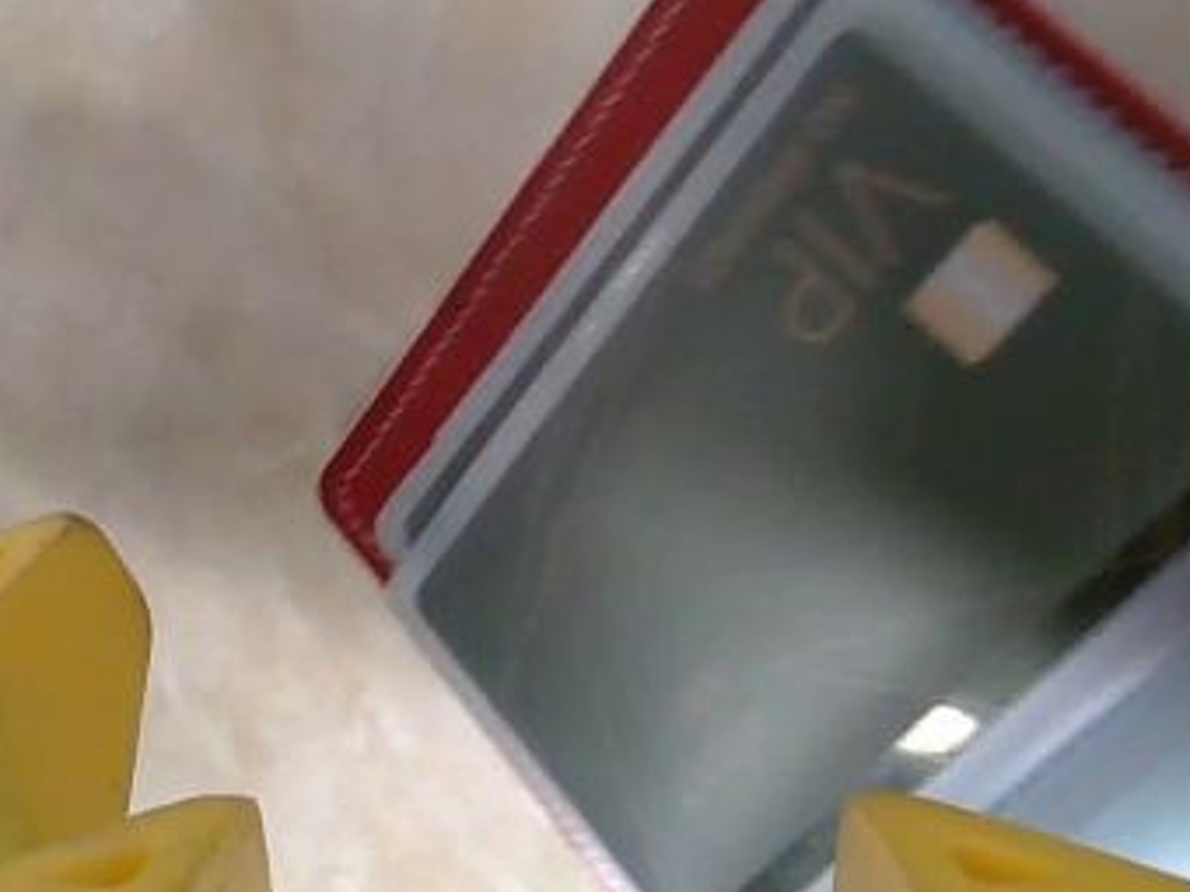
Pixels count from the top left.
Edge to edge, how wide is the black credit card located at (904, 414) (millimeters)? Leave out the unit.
55
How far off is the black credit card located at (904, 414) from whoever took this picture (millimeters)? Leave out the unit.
131
